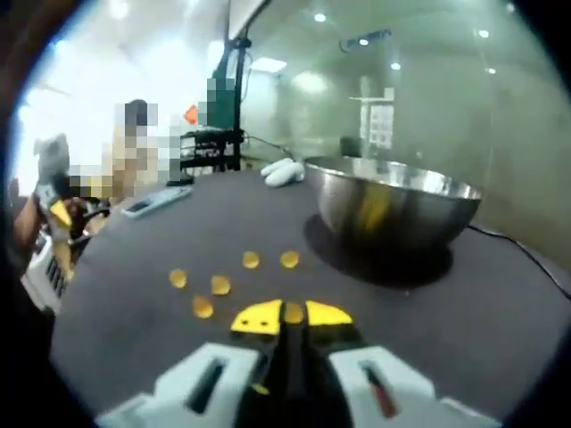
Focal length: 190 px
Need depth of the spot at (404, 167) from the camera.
~24.2 centimeters
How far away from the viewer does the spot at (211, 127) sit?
~67.0 centimeters
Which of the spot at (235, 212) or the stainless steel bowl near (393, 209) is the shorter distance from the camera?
the stainless steel bowl near (393, 209)
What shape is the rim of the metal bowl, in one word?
Round
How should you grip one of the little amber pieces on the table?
Pinch it gently between the fingertips.
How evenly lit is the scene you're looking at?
It's uneven, with the upper left washed out by bright light and the edges dark.
